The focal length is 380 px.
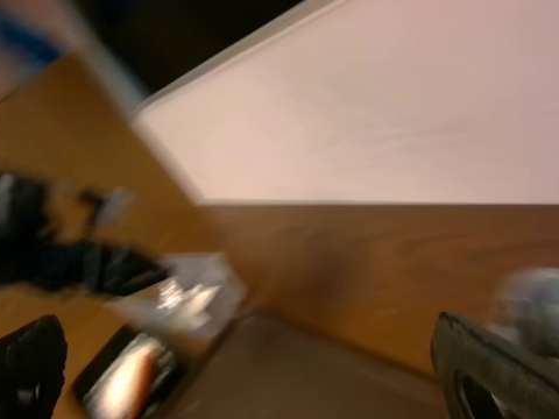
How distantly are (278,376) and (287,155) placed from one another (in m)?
0.442

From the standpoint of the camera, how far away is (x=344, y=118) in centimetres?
63.9

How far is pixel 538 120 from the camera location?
0.468m

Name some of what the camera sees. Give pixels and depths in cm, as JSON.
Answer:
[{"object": "white wall", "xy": [396, 105], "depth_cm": 56.6}]

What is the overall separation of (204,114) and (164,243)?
47.3 centimetres

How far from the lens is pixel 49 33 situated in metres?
0.960

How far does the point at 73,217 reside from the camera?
0.912 m

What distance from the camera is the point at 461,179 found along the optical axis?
591 millimetres

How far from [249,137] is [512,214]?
0.512 metres

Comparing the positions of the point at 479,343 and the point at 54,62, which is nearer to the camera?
the point at 479,343

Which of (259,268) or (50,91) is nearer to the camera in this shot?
(259,268)

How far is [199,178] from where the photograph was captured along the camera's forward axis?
45.65 inches

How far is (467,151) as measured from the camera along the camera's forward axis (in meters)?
0.552

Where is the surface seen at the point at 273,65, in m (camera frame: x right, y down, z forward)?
(-0.012, -0.248, 0.651)

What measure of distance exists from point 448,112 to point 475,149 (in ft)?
0.214

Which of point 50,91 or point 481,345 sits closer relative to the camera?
point 481,345

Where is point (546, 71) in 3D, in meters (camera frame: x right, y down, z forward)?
(0.282, -0.147, 0.429)

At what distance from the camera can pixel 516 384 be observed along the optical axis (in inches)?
2.85
